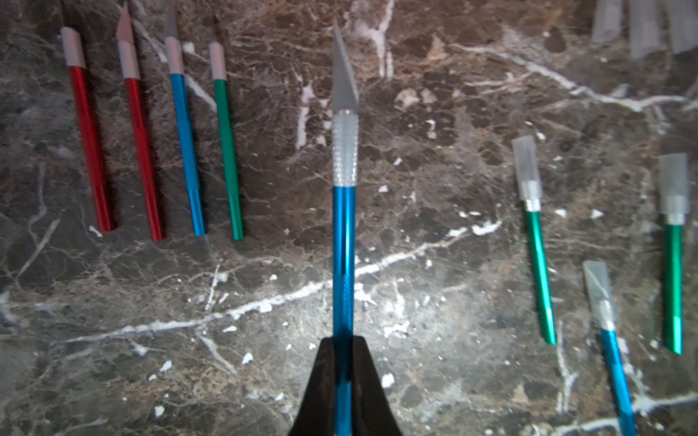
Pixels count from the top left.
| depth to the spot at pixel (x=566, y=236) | 18cm |
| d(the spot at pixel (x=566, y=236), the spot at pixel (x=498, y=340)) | 9cm |
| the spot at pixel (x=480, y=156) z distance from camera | 17cm |
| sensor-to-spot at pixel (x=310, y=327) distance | 17cm |
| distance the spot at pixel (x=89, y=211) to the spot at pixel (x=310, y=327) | 16cm |
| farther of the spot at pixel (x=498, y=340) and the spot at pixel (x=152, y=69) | The spot at pixel (x=498, y=340) |
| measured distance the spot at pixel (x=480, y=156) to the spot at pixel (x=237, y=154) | 17cm |
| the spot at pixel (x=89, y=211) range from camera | 16cm |
